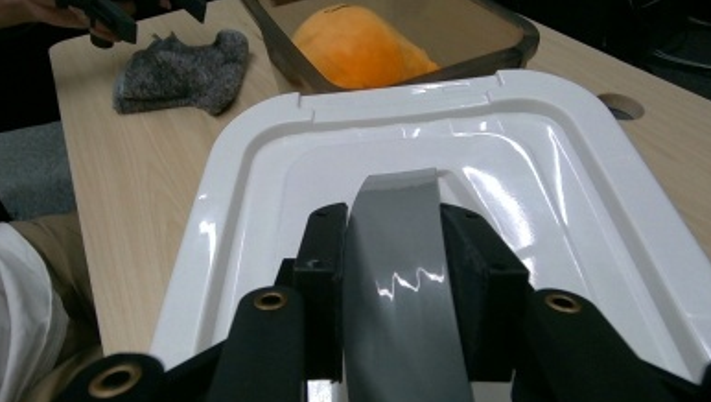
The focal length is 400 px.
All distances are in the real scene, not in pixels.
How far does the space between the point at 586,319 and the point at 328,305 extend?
0.042 m

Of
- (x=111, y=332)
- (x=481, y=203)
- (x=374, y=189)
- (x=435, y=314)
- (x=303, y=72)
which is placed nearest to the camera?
(x=435, y=314)

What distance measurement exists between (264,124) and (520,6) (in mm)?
1841

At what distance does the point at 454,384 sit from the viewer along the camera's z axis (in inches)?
2.64

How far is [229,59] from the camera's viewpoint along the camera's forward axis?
488mm

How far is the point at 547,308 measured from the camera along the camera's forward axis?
0.214 ft

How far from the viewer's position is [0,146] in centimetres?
152.2

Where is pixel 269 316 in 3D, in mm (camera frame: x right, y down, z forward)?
(-13, 18, 63)

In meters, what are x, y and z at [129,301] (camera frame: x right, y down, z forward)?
(-0.167, 0.074, 0.293)

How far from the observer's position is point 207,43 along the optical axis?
56.1 centimetres

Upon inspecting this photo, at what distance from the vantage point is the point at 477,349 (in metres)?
0.072

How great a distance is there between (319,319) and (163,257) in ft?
0.949

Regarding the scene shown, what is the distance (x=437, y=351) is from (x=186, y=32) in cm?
64.3

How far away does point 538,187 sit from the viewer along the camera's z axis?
0.465 feet

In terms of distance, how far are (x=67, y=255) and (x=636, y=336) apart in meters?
0.513

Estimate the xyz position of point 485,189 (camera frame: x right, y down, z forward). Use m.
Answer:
(0.046, -0.004, 0.142)

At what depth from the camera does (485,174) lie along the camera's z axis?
0.148 meters

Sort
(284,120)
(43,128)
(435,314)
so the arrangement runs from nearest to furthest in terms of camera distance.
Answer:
(435,314) → (284,120) → (43,128)

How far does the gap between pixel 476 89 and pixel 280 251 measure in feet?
0.388

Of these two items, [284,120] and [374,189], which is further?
[284,120]

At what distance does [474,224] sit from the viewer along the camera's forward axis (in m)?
0.088

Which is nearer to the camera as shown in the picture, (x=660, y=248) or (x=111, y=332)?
(x=660, y=248)

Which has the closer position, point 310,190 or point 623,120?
point 310,190
